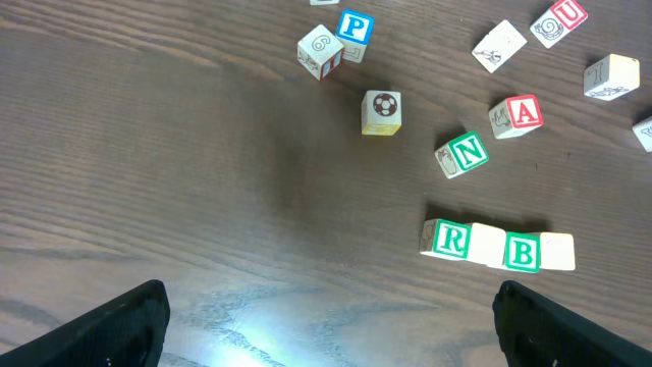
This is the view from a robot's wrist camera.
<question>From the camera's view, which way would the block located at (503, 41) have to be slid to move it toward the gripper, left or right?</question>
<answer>left</answer>
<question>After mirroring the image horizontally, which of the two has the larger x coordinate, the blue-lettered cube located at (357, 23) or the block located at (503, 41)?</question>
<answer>the blue-lettered cube</answer>
